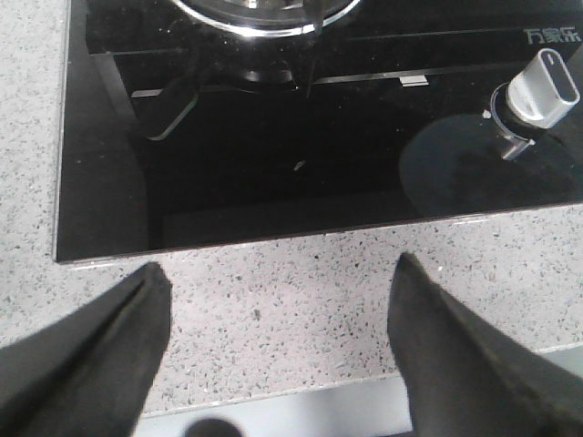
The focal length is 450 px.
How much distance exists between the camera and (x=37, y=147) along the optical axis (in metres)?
0.28

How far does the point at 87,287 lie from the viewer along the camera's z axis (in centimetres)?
25.2

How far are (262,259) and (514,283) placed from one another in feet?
0.50

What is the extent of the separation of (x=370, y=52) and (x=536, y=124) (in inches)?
4.94

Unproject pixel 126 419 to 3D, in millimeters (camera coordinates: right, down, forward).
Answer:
(-33, 44, 90)

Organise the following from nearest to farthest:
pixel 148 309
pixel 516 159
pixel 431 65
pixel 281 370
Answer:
pixel 148 309, pixel 281 370, pixel 516 159, pixel 431 65

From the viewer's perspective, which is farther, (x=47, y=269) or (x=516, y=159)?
(x=516, y=159)

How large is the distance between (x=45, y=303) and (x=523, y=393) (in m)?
0.25

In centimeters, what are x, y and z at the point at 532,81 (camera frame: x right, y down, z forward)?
(15.7, -7.6, 29.5)

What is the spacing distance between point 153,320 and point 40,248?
19.3cm

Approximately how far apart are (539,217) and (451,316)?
0.793 feet

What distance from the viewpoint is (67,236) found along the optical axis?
0.853ft

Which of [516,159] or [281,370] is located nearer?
[281,370]

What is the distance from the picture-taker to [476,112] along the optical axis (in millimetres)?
319

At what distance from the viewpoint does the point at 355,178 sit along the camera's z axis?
29.0 cm

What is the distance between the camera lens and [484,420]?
74mm

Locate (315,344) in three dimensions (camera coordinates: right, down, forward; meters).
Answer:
(0.013, 0.081, 0.249)

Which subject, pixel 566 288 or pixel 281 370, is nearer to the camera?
pixel 281 370

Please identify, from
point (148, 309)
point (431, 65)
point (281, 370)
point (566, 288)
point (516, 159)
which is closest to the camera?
point (148, 309)

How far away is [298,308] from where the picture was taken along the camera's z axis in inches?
10.10

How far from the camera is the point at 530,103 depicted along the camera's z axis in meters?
0.30

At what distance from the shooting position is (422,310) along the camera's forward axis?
0.10m
